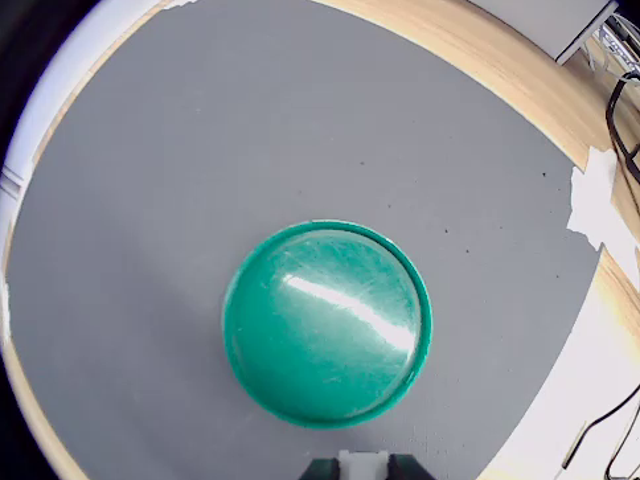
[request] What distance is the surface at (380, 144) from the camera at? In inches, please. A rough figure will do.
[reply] 7 in
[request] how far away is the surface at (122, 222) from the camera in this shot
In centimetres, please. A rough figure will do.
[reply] 16 cm
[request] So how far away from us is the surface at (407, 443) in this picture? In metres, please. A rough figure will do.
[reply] 0.14 m
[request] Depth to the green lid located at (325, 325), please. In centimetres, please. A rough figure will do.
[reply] 15 cm
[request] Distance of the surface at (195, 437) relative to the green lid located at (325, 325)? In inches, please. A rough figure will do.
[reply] 3 in
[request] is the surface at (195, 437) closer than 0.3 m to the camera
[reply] Yes
